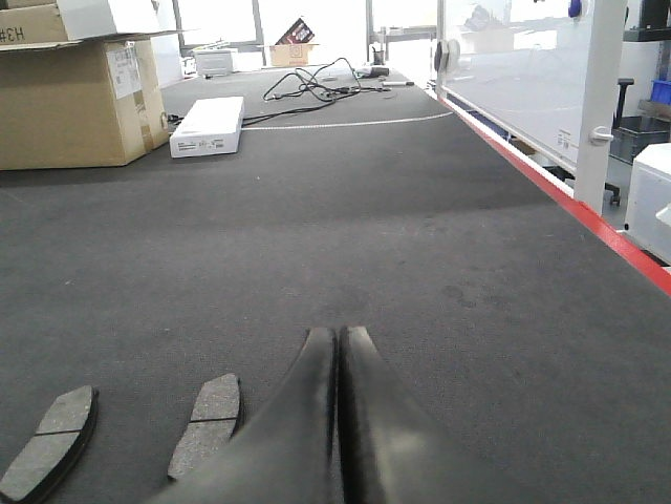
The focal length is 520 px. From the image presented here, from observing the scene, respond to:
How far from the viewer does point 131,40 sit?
1.111 m

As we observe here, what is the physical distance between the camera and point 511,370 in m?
0.401

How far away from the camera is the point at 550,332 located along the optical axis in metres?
0.443

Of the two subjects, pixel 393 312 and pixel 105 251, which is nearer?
pixel 393 312

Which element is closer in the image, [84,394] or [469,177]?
[84,394]

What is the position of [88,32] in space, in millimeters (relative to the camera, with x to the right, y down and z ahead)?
(-466, -388, 1000)

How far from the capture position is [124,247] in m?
0.681

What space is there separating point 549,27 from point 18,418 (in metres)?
0.885

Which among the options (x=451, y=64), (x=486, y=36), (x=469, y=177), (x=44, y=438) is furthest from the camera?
(x=451, y=64)

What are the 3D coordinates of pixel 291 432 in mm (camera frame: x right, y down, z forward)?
(-6, 30, 79)

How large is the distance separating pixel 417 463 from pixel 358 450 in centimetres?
1.3

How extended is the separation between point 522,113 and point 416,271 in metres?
0.589

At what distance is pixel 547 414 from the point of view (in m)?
0.356

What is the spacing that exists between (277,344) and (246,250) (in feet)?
0.708

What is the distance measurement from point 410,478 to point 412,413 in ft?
0.064

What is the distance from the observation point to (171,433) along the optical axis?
36.4cm

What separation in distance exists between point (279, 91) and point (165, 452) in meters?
1.864

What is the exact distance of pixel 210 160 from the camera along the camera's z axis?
1.096 metres

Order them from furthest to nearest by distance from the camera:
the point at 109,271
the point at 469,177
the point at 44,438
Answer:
the point at 469,177 > the point at 109,271 > the point at 44,438

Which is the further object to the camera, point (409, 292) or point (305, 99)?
point (305, 99)

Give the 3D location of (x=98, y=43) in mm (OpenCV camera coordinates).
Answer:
(-449, -367, 1003)

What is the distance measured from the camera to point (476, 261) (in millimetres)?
577

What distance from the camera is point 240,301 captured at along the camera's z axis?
526mm
